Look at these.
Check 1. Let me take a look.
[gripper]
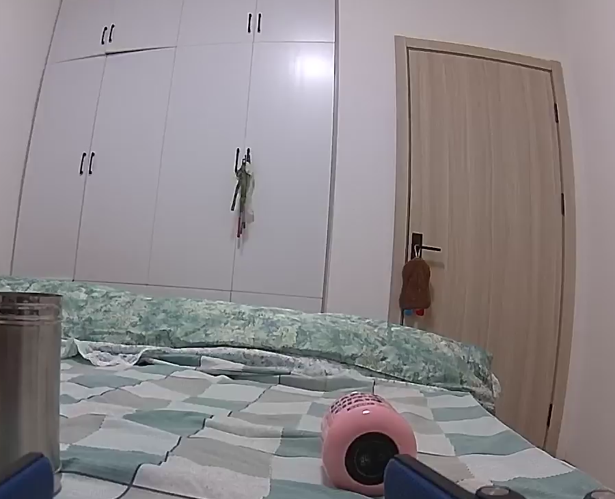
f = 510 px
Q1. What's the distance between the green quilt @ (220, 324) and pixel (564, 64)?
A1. 7.9 ft

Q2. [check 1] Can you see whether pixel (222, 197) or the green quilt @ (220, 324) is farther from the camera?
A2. pixel (222, 197)

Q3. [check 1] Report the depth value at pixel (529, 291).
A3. 7.5 ft

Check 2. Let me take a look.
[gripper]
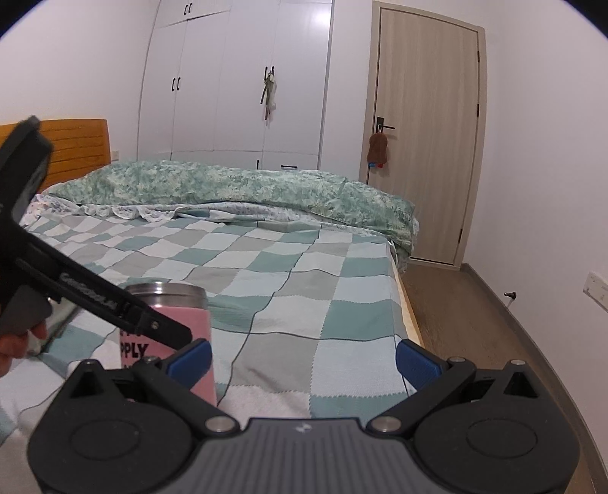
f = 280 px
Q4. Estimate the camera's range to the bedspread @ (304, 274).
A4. 1.8 ft

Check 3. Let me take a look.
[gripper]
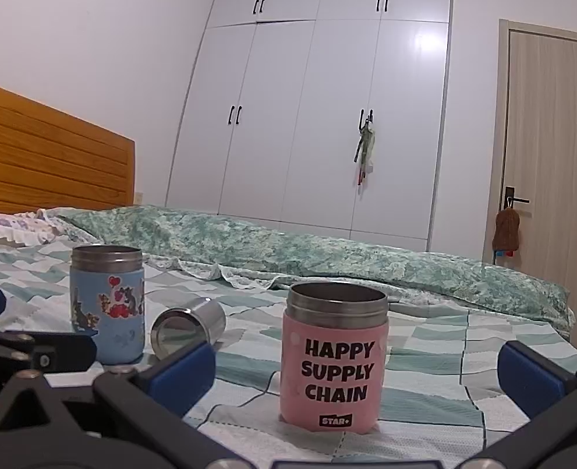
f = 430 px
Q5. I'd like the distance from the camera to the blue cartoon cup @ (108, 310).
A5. 1.3 ft

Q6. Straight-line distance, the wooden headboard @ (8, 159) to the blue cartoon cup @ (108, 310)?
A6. 5.5 ft

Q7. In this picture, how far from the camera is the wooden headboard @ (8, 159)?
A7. 5.3 ft

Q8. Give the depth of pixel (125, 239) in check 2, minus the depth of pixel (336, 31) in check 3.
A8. -6.1 ft

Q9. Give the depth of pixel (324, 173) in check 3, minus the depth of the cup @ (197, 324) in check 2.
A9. 7.6 ft

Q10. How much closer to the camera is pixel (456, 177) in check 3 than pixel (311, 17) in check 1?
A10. 1.2 ft

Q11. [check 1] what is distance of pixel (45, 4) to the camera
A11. 8.6 ft

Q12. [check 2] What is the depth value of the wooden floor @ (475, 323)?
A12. 4.6 ft

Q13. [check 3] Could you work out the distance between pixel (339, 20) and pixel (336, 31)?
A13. 0.3 ft

